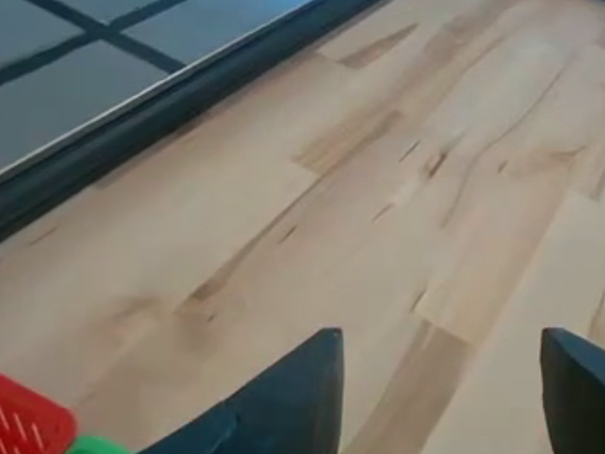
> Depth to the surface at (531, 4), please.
54.1 cm
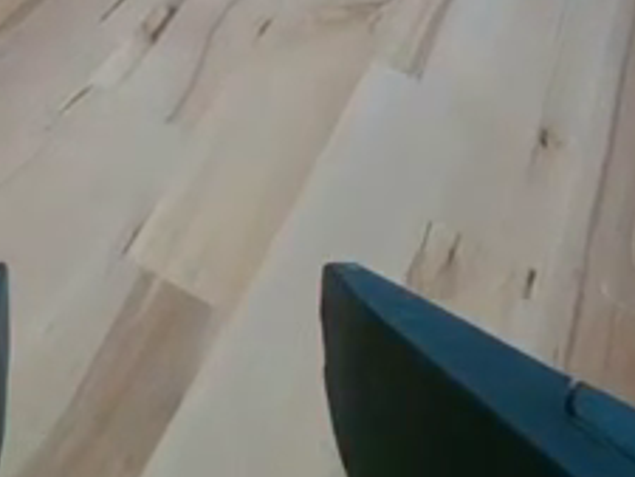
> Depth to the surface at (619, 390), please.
32.2 cm
